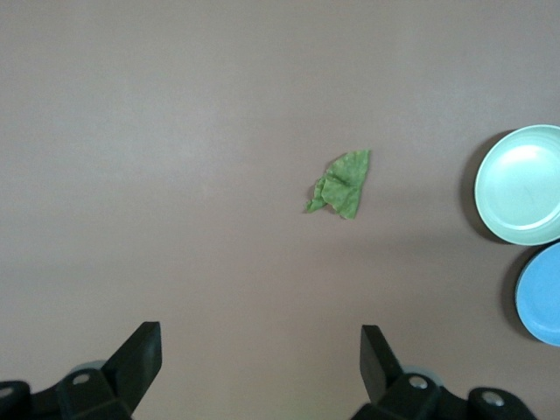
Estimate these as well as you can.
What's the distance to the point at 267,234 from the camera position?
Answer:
59.0 centimetres from the camera.
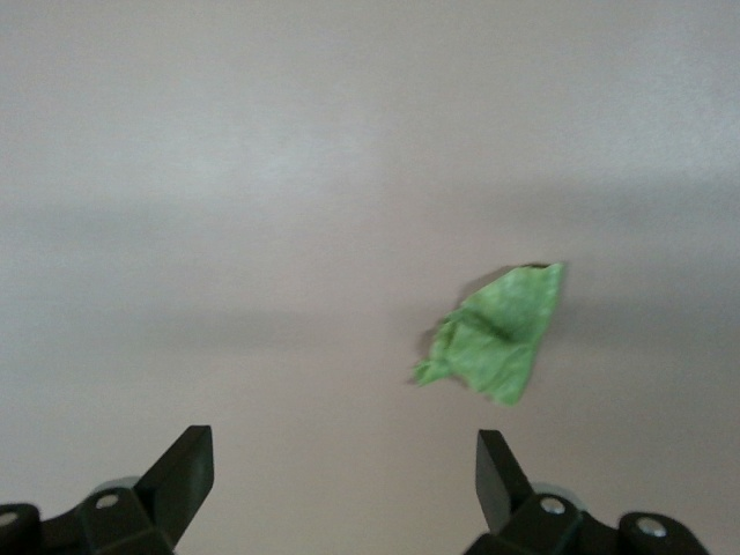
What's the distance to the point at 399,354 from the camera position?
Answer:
36.5 centimetres from the camera.
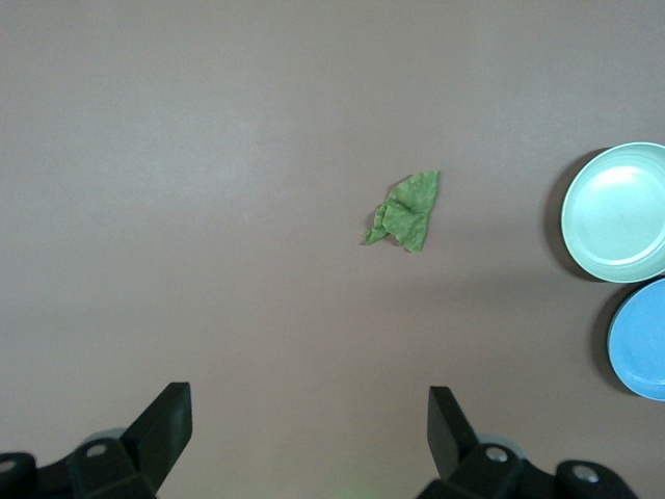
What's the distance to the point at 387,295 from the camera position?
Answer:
60.9 centimetres from the camera.
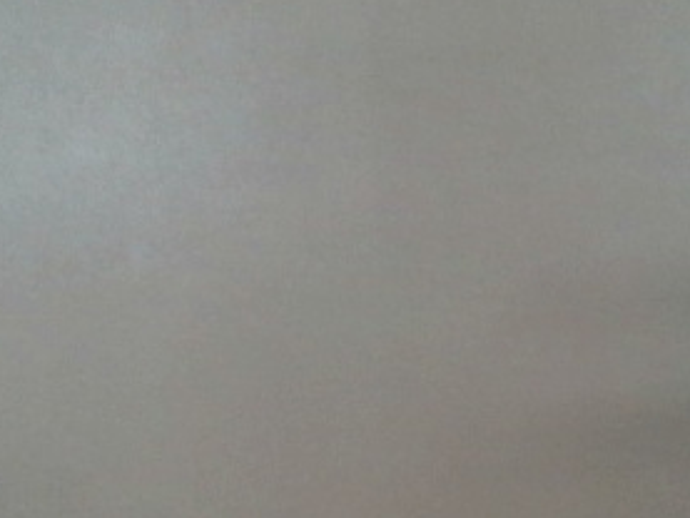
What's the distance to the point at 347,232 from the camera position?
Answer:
58.0 centimetres from the camera.
